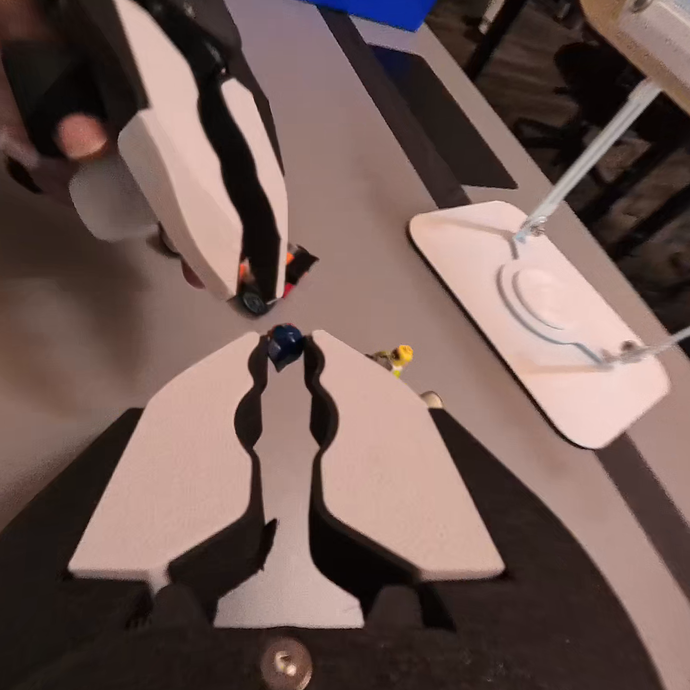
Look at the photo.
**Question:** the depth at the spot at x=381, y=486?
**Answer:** 3.0 inches

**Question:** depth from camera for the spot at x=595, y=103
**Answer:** 73.1 inches

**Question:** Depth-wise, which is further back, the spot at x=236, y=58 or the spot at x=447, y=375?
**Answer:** The spot at x=447, y=375

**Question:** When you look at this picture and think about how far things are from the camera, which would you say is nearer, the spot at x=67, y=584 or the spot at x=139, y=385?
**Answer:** The spot at x=67, y=584

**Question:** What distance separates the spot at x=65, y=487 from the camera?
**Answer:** 2.7 inches

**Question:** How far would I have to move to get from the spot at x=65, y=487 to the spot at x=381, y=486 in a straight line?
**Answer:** 2.2 inches

